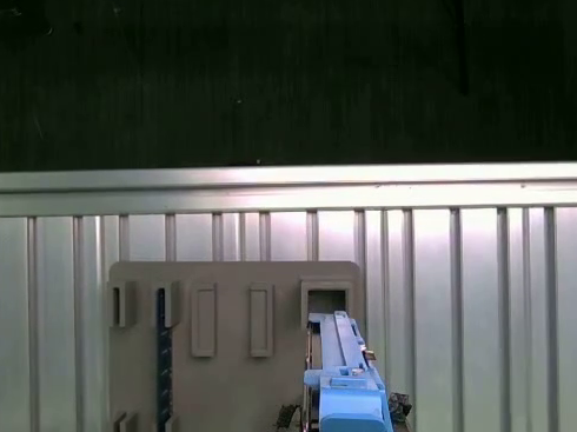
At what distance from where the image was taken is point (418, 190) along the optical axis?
0.38 metres

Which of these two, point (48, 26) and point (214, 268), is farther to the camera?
point (48, 26)

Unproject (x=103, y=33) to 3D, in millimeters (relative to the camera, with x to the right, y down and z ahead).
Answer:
(-483, -476, 1251)

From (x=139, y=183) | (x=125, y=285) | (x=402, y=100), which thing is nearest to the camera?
(x=125, y=285)

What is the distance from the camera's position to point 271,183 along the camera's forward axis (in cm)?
39.0

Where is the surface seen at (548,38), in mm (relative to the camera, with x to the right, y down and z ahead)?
(673, -461, 1176)

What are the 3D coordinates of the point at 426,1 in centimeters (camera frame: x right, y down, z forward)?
(35.8, -55.3, 119.5)

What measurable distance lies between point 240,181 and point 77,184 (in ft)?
0.45

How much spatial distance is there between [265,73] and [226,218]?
90.6 cm

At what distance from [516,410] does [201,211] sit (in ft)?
1.02

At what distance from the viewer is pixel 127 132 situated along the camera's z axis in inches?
48.71

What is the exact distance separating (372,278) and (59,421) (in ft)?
0.95

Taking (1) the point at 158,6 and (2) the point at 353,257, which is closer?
(2) the point at 353,257

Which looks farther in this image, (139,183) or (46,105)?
(46,105)

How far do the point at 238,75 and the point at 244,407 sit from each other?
99.8 centimetres

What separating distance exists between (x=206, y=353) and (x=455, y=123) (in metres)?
1.01

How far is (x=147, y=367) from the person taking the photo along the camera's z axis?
38.1cm

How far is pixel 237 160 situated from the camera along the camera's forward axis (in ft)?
4.00

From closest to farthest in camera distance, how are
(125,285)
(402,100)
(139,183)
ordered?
1. (125,285)
2. (139,183)
3. (402,100)

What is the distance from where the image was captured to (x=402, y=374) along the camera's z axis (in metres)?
0.38

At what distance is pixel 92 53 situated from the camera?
1.25 meters

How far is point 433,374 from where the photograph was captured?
378 mm

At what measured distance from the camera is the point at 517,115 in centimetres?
117.4
